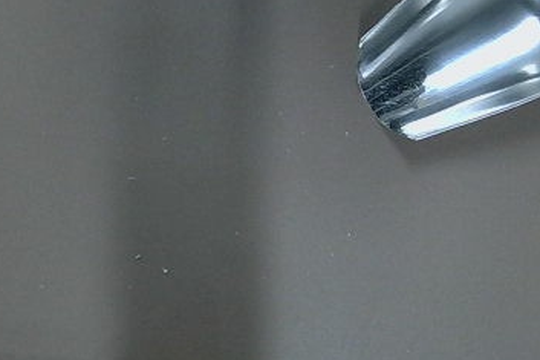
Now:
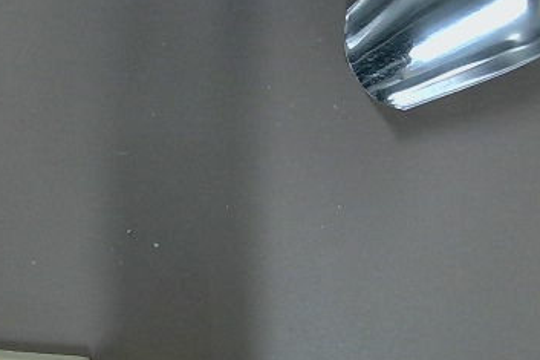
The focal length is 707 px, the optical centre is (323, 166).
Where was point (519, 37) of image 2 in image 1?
[533, 68]
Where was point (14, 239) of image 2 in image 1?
[23, 263]
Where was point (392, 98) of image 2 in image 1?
[405, 128]
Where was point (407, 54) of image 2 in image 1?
[421, 82]
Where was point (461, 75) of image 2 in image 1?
[474, 106]
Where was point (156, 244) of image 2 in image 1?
[165, 269]
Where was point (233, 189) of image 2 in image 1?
[243, 215]
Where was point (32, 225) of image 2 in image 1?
[41, 249]
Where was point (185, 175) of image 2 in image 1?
[195, 200]
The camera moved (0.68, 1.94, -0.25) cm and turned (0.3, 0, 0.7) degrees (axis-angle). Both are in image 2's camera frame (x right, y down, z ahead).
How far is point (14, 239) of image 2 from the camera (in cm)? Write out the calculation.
Same point in image 1: (23, 263)
Lens distortion: small
With the camera's turn undone = (23, 263) rotated by (-0.3, 0, -0.7) degrees = (24, 270)
Parallax in y = 270 - 239 = 31 px
Pixels from centre = 270 - 166 = 104 px
Depth = (focal length * move down - pixels from centre * move ahead) / parallax = (707 * 1.94 - 104 * (-0.25)) / 31 = (1371.58 - (-26)) / 31 = 1397.58 / 31 = 45.1 cm
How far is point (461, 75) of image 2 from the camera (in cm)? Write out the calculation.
Same point in image 1: (474, 106)
Lens distortion: small
With the camera's turn undone = (474, 106) rotated by (-0.3, 0, -0.7) degrees = (473, 108)
Parallax in y = 108 - 75 = 33 px
Pixels from centre = 108 - 166 = -58 px
Depth = (focal length * move down - pixels from centre * move ahead) / parallax = (707 * 1.94 - (-58) * (-0.25)) / 33 = (1371.58 - 14.5) / 33 = 1357.08 / 33 = 41.1 cm
